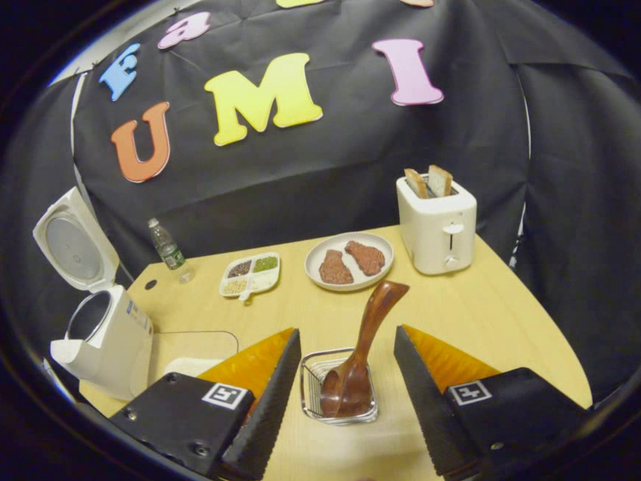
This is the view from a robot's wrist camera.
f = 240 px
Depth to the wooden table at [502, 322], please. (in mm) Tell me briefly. Somewhere near 274 millimetres.
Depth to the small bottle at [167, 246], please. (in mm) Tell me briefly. Somewhere near 564 millimetres.
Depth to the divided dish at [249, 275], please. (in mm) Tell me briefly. Somewhere near 568 millimetres.
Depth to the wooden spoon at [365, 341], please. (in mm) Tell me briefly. Somewhere near 208 millimetres.
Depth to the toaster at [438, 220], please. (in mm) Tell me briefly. Somewhere near 357 millimetres.
